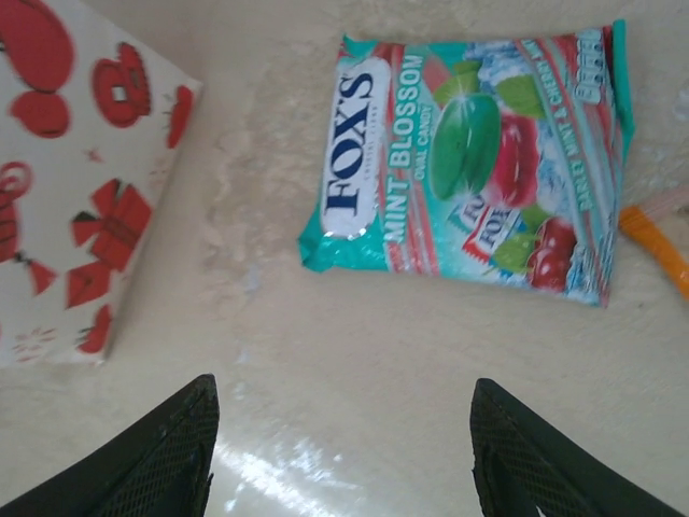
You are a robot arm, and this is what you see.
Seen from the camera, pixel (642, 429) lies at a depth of 19.0 cm.
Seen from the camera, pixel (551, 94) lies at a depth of 19.2 cm.
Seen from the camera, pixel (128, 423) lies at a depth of 27.9 cm.
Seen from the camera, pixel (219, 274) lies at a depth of 27.1 cm.
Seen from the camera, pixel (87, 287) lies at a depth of 24.8 cm.
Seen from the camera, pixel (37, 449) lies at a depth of 30.1 cm.
